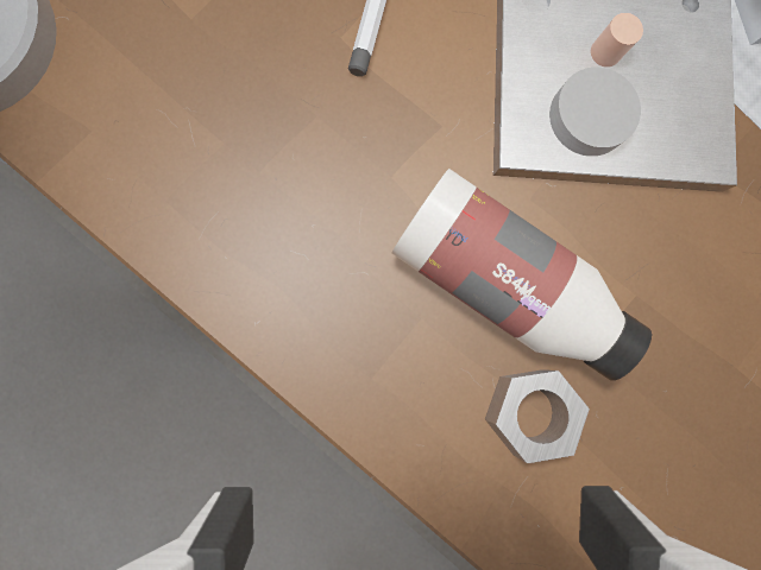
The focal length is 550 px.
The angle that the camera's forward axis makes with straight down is 8 deg.
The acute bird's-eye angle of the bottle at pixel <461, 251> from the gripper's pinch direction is 34 deg.
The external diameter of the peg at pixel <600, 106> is 4 cm.
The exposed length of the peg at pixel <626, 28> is 2 cm.
